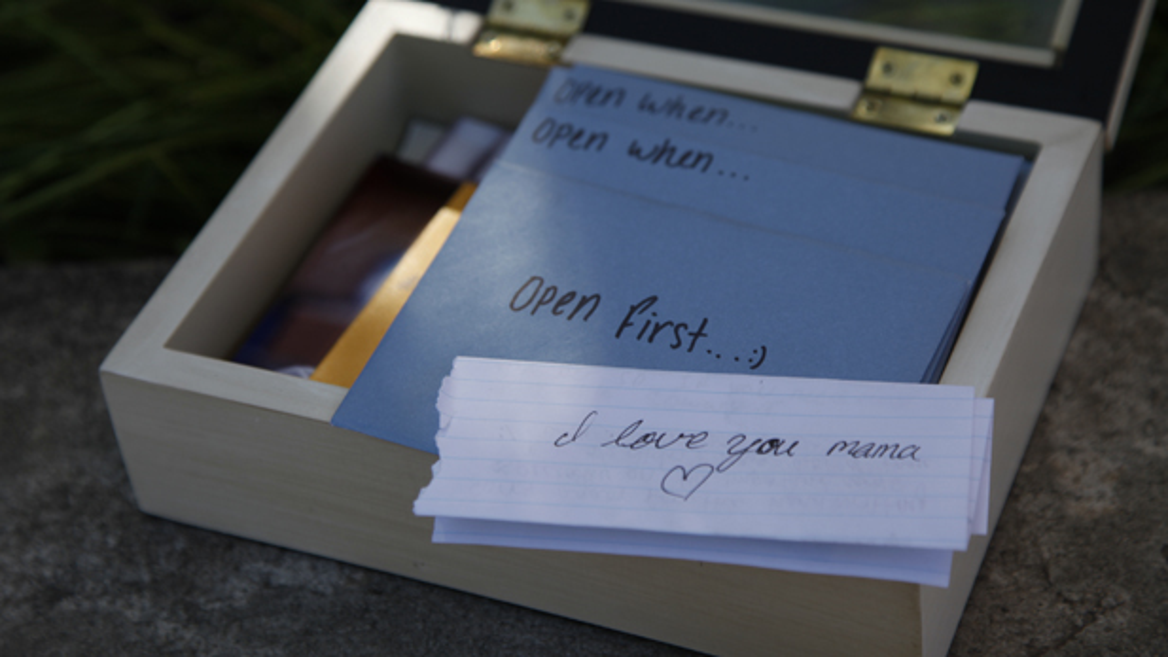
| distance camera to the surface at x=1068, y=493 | 38.3 centimetres |
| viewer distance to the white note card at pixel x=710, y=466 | 32.1 centimetres |
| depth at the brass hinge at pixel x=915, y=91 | 40.4 centimetres |
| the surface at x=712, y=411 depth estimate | 32.9 centimetres |
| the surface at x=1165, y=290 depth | 43.3 centimetres |
